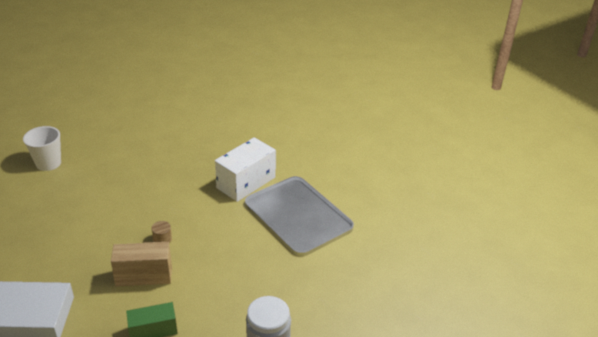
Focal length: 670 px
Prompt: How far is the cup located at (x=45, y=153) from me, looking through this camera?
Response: Approximately 1.6 metres

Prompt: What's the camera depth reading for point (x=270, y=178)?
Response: Approximately 1.6 metres

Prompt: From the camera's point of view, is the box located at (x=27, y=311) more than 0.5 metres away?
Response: Yes

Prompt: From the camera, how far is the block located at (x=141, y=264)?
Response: Approximately 1.3 metres

